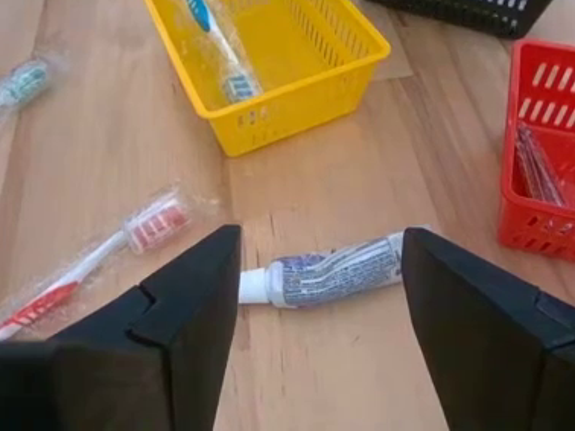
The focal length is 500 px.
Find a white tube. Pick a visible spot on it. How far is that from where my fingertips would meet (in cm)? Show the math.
Where the fingertips would meet: at (333, 244), depth ~ 10.9 cm
White tube: at (327, 271), depth ~ 23.9 cm
Ahead = object depth - fingertip depth = 23.9 - 10.9 = 13.0 cm
Right of the fingertips ~ 1.0 cm
Down from the fingertips ~ 3.6 cm
Distance = sqrt(ahead**2 + right**2 + down**2) = sqrt(13.0**2 + 1.0**2 + 3.6**2) = 13.5 cm
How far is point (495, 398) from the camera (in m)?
0.07
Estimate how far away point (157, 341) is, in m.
0.06
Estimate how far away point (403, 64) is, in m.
0.35
